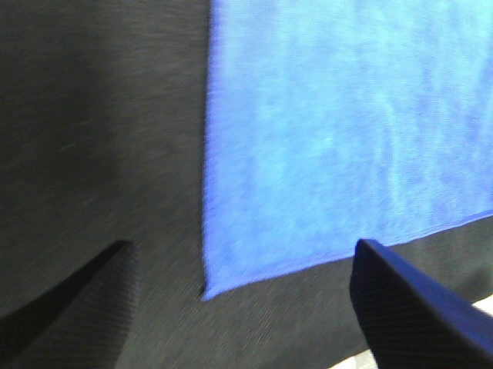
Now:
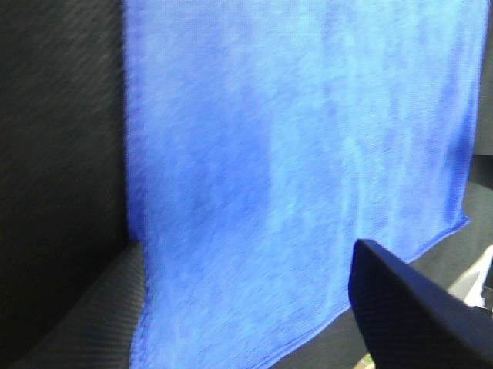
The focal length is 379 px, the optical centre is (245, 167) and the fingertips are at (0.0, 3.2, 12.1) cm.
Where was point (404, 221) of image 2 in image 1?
[443, 185]
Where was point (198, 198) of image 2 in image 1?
[253, 111]
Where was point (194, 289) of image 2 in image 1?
[250, 176]
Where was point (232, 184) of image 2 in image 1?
[279, 108]
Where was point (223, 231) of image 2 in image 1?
[272, 140]
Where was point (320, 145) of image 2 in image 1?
[353, 94]
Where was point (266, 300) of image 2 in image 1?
[307, 210]
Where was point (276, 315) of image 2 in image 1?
[315, 226]
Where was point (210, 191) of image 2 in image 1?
[263, 108]
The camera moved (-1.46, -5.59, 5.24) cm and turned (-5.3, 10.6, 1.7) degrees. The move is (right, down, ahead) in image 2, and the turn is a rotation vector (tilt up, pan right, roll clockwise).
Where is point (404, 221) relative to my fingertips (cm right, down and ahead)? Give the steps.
Match in image 1: (443, 185)
Lens distortion: small
Without the rotation = (443, 185) rotated by (5.3, -10.6, -1.7) degrees = (361, 145)
Parallax in y = 145 − 221 = -76 px
Pixels from centre = 145 − 167 = -22 px
Depth = (focal length × move down − pixels from centre × move ahead) / parallax = (379 × (-5.59) − (-22) × 5.24) / (-76) = (-2118.61 − (-115.28)) / (-76) = -2003.33 / (-76) = 26.4 cm
Right of the camera = (x − centre x) × depth / focal length = (404 − 245) × 26.4 / 379 = 11.1 cm
Down from the camera = (y − centre y) × depth / focal length = (221 − 167) × 26.4 / 379 = 3.8 cm
Offset = (right, down, depth) − fingertips = (11.1, 3.8, 26.4) − (0.0, 3.2, 12.1) = (11.1, 0.6, 14.3) cm
Would closing now pinch that exact spot? no
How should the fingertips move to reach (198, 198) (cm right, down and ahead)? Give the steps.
Match in image 1: (253, 111)
Lens distortion: small
Without the rotation = (253, 111) rotated by (5.3, -10.6, -1.7) degrees = (180, 74)
Parallax in y = 74 − 198 = -124 px
Pixels from centre = 74 − 167 = -93 px
Depth = (focal length × move down − pixels from centre × move ahead) / parallax = (379 × (-5.59) − (-93) × 5.24) / (-124) = (-2118.61 − (-487.32)) / (-124) = -1631.29 / (-124) = 13.2 cm
Right of the camera = (x − centre x) × depth / focal length = (198 − 245) × 13.2 / 379 = -1.6 cm
Down from the camera = (y − centre y) × depth / focal length = (198 − 167) × 13.2 / 379 = 1.1 cm
Offset = (right, down, depth) − fingertips = (-1.6, 1.1, 13.2) − (0.0, 3.2, 12.1) = (-1.6, -2.1, 1.1) cm
Would closing now pinch that exact spot? no
